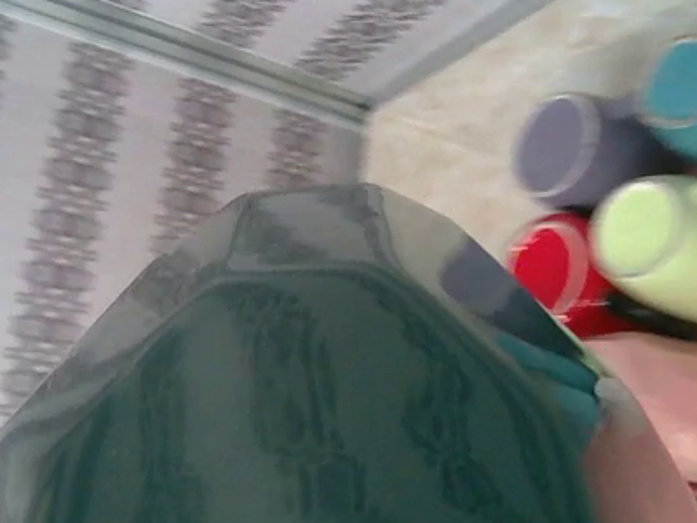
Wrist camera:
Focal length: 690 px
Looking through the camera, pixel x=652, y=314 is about 43 cm away.
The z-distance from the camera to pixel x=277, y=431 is 6 cm.
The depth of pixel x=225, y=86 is 88 cm.
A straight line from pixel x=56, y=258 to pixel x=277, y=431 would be 75 cm long.
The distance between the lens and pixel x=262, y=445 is 6 cm.
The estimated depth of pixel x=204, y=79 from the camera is 87 cm.
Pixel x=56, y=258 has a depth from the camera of 74 cm.
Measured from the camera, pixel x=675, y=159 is 47 cm away.
